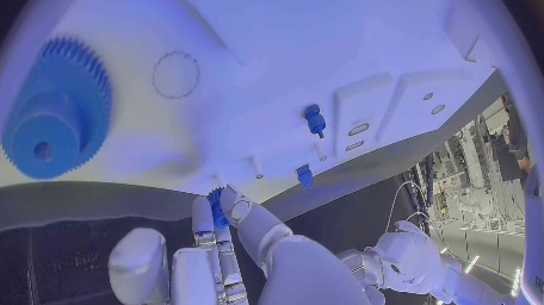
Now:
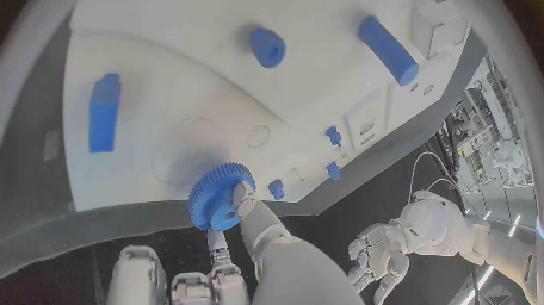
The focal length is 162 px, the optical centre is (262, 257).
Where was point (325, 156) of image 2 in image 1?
[297, 151]
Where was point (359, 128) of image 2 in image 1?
[350, 124]
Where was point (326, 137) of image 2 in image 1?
[303, 121]
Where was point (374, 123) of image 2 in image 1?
[368, 124]
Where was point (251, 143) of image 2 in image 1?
[171, 91]
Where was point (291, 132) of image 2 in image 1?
[248, 90]
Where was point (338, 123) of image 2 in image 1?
[324, 103]
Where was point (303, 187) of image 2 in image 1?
[264, 188]
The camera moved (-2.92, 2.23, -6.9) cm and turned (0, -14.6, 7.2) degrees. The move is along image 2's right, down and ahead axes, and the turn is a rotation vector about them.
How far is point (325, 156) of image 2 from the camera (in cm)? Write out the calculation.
Same point in image 1: (297, 151)
Lens distortion: too large to triangulate
Depth ≈ 23.2 cm
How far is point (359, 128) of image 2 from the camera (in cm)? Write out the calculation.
Same point in image 1: (350, 124)
Lens distortion: too large to triangulate
Depth ≈ 17.0 cm
